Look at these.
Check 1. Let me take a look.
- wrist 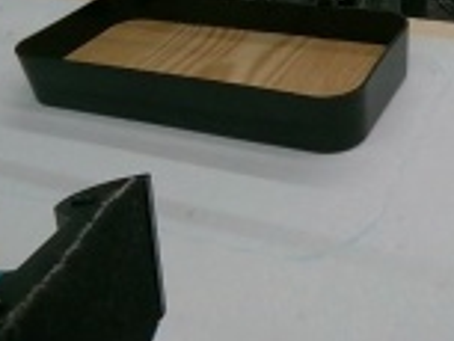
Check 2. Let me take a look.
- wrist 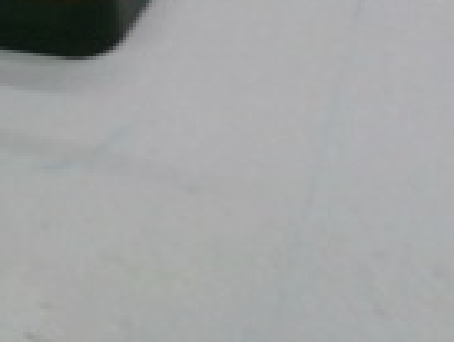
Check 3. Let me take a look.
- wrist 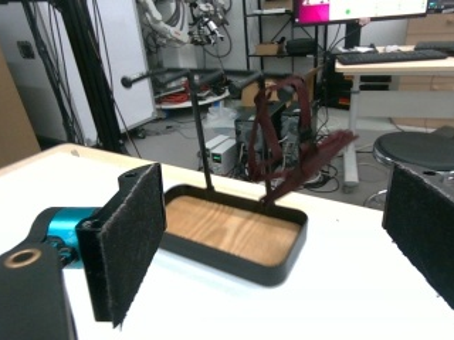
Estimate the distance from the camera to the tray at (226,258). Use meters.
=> 0.314 m
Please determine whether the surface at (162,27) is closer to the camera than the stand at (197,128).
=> no
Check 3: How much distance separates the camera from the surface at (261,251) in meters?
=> 0.337 m
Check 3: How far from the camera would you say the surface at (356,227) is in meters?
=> 0.369 m
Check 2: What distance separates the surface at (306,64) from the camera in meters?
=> 0.296 m
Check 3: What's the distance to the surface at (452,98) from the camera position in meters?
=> 1.540 m
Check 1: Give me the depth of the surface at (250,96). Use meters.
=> 0.294 m
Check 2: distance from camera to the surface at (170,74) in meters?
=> 0.293 m
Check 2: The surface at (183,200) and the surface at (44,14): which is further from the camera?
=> the surface at (44,14)
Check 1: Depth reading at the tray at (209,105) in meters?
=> 0.311 m
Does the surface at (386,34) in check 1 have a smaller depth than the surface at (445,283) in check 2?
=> no
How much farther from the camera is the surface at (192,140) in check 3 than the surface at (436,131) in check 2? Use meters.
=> 2.142 m
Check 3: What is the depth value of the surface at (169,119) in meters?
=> 2.928 m
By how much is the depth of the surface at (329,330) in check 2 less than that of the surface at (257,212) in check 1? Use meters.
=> 0.067 m
